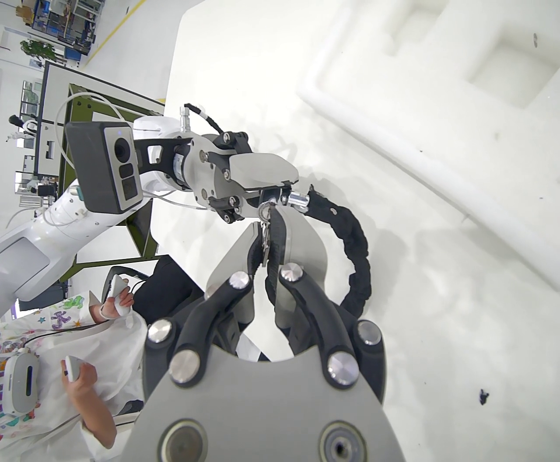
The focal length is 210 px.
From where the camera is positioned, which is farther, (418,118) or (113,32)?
(113,32)

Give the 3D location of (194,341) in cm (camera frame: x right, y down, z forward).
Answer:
(-2.3, 3.5, 6.2)

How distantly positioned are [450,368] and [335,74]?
0.31 metres

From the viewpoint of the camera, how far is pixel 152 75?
2.14 m

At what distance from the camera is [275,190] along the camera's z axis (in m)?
0.17

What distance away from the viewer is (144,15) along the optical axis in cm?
235.7

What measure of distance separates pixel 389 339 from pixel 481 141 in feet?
0.67

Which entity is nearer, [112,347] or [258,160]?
[258,160]

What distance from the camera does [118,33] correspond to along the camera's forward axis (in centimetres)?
300.1

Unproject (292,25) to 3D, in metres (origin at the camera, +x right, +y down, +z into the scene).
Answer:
(0.030, -0.290, 0.285)

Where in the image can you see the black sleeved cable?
(354, 249)

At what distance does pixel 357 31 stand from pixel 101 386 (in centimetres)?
96.6

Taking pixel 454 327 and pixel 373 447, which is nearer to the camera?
pixel 373 447

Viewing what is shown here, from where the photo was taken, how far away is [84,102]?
25.52 inches

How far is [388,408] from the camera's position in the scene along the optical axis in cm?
21.8

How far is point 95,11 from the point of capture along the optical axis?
149.94 inches

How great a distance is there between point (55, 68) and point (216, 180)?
2032 mm

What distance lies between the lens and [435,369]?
0.19m
